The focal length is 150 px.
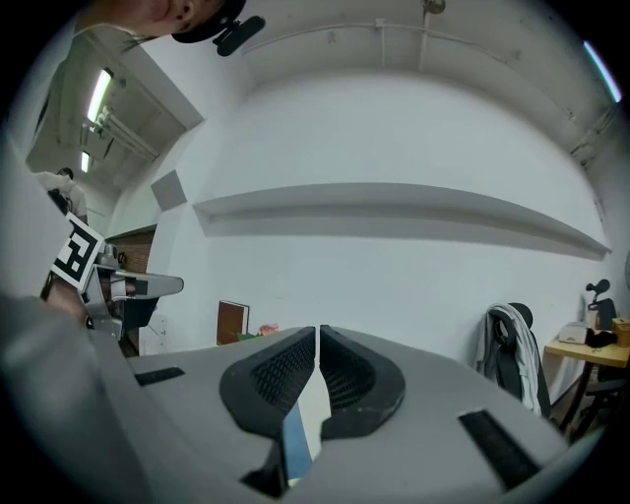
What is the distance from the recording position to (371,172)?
0.488 metres

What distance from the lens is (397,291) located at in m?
0.523

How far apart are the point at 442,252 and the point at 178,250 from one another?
4.190 feet

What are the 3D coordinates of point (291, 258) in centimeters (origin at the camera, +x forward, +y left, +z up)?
(65.0, 10.5, -2.9)

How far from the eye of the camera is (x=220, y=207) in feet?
2.415

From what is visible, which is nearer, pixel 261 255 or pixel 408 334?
pixel 408 334

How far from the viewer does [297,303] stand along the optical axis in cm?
59.6

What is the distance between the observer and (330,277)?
59.4 centimetres

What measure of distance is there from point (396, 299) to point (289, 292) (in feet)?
1.410

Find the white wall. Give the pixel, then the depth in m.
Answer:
(393, 265), 0.550 m

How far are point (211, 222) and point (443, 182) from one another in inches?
47.86

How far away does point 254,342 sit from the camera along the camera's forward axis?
0.078 metres

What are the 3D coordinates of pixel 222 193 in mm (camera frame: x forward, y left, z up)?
(640, 459, 290)

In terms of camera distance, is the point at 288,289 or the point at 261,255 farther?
the point at 261,255

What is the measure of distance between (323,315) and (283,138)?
864 mm

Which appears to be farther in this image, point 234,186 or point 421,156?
point 234,186

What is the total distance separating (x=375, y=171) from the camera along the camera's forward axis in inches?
19.14

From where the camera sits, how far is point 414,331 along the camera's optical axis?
0.470 meters
